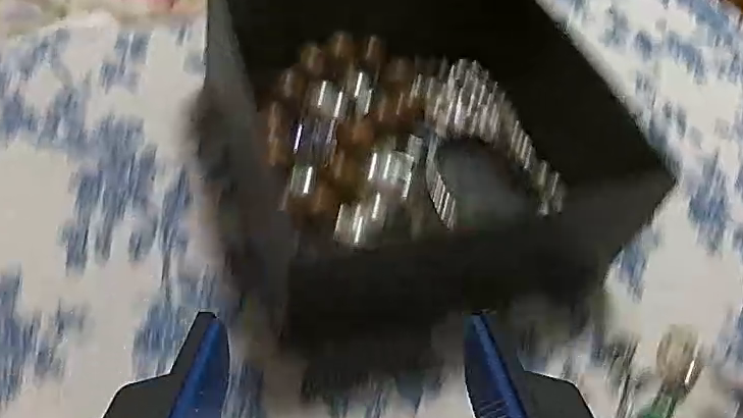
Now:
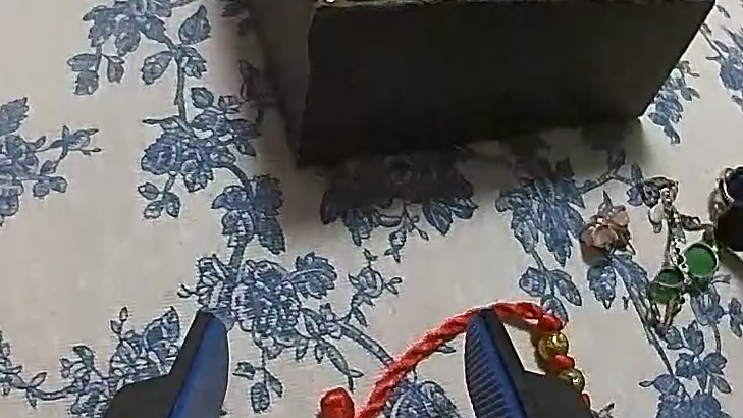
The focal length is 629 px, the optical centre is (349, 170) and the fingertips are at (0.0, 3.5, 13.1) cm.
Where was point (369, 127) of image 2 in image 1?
[345, 311]
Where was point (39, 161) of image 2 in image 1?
[36, 343]
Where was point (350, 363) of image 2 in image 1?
out of view
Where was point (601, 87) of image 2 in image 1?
[568, 252]
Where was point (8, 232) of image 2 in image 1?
[13, 416]
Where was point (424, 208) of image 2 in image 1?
[397, 382]
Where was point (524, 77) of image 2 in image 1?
[492, 265]
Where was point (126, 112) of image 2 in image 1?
[116, 293]
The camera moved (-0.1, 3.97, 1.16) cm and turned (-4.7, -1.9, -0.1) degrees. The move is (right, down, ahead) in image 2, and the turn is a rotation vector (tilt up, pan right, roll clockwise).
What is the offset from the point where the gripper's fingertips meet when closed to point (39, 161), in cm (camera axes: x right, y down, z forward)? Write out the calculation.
In image 1: (36, 343)
Lens distortion: too large to triangulate
Depth by eye: about 16.1 cm
Right of the camera: about -8.7 cm
Down from the camera: about -0.2 cm
From the fingertips = (right, down, depth) - fingertips = (-8.7, -0.2, 16.1) - (0.0, 3.5, 13.1) = (-8.7, -3.7, 3.0) cm
Between the fingers? no
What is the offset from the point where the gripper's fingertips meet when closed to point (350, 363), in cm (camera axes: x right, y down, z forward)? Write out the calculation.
In image 1: out of view, so can't triangulate
Depth by eye: about 14.1 cm
Right of the camera: about 0.0 cm
Down from the camera: about 4.5 cm
From the fingertips = (right, down, depth) - fingertips = (0.0, 4.5, 14.1) - (0.0, 3.5, 13.1) = (0.0, 1.0, 1.0) cm
Between the fingers? maybe
